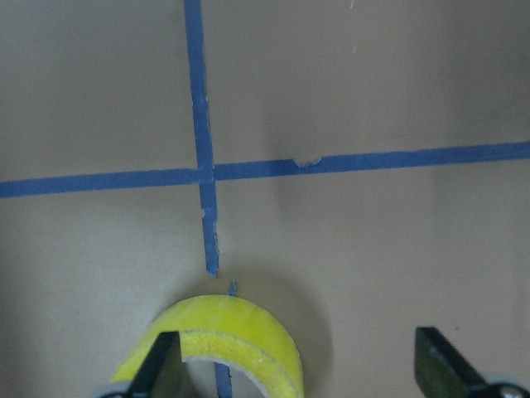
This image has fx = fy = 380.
- the tape located at (225, 329) offset left or right: left: 0.034 metres
- TCP to the tape located at (225, 329) along tool axis: 0.038 metres
